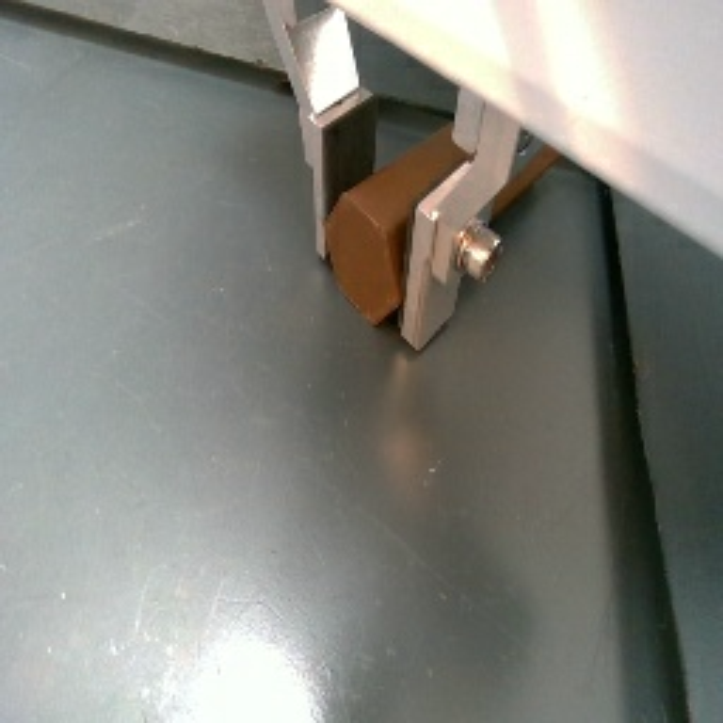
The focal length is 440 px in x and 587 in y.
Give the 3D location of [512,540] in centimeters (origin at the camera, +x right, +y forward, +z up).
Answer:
(4.1, 11.3, -3.4)

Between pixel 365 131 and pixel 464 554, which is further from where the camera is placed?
pixel 365 131

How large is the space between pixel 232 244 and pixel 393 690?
119mm

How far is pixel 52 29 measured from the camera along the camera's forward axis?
229mm

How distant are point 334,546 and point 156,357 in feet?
0.229

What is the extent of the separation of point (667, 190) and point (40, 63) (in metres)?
0.265

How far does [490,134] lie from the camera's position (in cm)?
9.4

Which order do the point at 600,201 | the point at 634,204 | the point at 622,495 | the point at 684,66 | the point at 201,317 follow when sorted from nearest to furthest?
the point at 684,66, the point at 622,495, the point at 201,317, the point at 634,204, the point at 600,201

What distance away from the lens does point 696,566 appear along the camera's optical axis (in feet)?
0.317

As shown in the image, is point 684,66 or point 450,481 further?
point 450,481

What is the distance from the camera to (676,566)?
0.099 meters

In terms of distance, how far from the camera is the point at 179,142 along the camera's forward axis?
18.9 cm

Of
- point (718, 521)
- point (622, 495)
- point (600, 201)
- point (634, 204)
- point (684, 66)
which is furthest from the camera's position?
point (600, 201)

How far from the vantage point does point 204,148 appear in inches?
7.37

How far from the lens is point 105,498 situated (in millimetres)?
111

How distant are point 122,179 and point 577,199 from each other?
187 mm

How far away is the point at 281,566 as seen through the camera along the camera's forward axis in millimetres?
106

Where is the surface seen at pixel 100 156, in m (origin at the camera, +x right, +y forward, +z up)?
(-0.104, 0.180, 0.064)

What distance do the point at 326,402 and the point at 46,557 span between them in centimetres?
7.4

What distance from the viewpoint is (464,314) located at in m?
0.150

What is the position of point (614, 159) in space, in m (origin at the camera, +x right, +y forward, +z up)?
(0.038, 0.064, 0.022)

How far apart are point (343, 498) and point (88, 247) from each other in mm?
114
